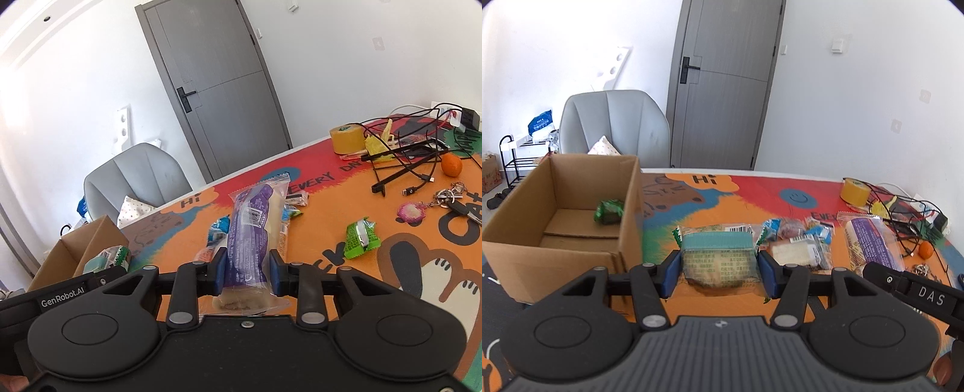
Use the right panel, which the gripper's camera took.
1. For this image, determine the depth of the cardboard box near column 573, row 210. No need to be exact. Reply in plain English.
Relative to the camera, the cardboard box near column 573, row 210 sits at a depth of 0.31m.
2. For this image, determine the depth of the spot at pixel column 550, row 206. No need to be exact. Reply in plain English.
Relative to the camera, the spot at pixel column 550, row 206 sits at a depth of 0.27m.
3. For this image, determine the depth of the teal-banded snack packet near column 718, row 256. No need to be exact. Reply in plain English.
Relative to the camera, the teal-banded snack packet near column 718, row 256 sits at a depth of 0.13m.
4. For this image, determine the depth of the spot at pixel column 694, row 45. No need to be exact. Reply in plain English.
Relative to the camera, the spot at pixel column 694, row 45 sits at a depth of 1.44m.
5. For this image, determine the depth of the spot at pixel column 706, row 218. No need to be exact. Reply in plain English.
Relative to the camera, the spot at pixel column 706, row 218 sits at a depth of 0.37m.
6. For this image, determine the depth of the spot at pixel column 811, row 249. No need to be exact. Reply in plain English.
Relative to the camera, the spot at pixel column 811, row 249 sits at a depth of 0.27m.
